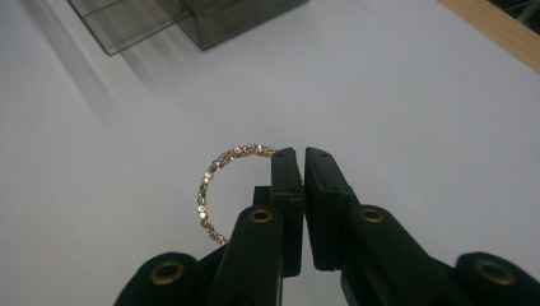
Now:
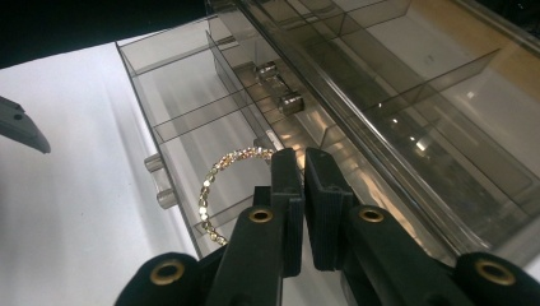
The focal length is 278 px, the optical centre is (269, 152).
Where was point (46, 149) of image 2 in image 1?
out of view
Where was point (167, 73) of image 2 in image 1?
out of view
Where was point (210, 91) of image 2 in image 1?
out of view
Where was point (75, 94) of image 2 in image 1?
out of view
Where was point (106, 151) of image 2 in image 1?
out of view
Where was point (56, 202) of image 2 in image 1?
out of view
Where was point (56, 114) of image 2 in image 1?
out of view
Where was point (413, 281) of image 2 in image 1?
on the gripper
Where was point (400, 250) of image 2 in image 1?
on the gripper
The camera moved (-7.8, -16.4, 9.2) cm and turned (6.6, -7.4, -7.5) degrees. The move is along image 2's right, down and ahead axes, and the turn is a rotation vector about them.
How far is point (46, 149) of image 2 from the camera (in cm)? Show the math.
Same point in image 1: out of view, so can't triangulate
Depth by eye ≈ 14.1 cm
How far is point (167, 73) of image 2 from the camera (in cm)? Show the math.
Same point in image 1: out of view, so can't triangulate
Depth by eye ≈ 27.4 cm
